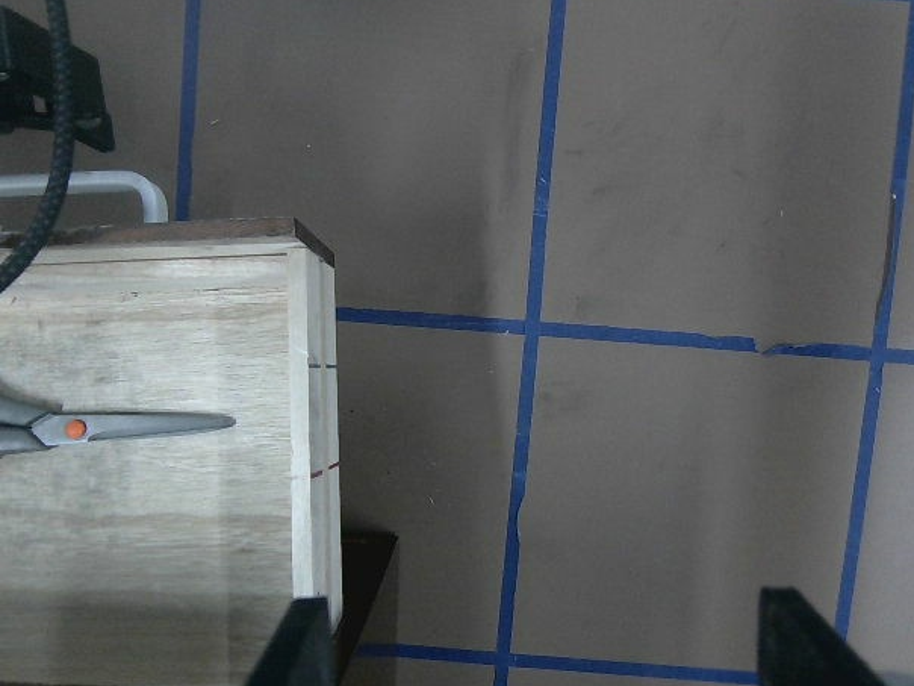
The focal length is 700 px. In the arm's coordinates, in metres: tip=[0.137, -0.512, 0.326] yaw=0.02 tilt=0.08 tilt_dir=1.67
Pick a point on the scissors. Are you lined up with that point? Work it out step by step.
Scissors: at (27, 426)
Going straight down, the gripper lands at: (512, 421)
Error right in the image ≈ -0.258 m
Error up in the image ≈ 0.018 m
Image right, in the arm's axes = (cos(yaw), sin(yaw)) = (cos(0.02), sin(0.02)) = (1.000, 0.020)
Image up, in the arm's axes = (-sin(yaw), cos(yaw)) = (-0.020, 1.000)
Move = error right × image right + error up × image up = -0.258 × (1.000, 0.020) + 0.018 × (-0.020, 1.000) = (-0.258, 0.013) m
New position = tip + move = (0.137, -0.512) + (-0.258, 0.013) = (-0.121, -0.499) m
Distance to move = √((-0.258)² + 0.013²) = 0.258 m
Lined up (within 0.02 m)? 0.258 ≥ 0.02, so no
